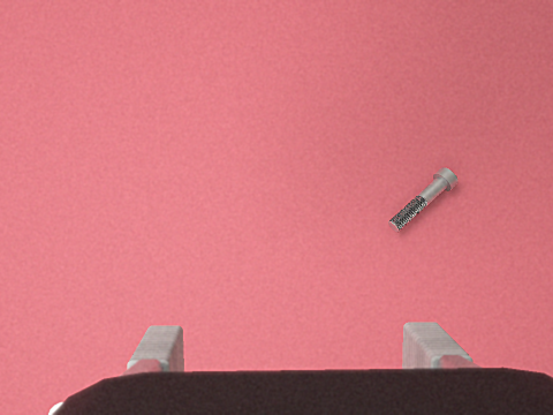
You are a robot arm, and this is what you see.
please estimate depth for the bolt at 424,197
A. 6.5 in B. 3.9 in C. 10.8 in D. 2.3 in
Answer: C. 10.8 in
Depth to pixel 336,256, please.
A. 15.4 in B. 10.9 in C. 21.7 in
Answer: B. 10.9 in
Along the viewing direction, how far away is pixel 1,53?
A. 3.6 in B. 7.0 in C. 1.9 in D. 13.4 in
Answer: D. 13.4 in
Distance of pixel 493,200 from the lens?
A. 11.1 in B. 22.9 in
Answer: A. 11.1 in
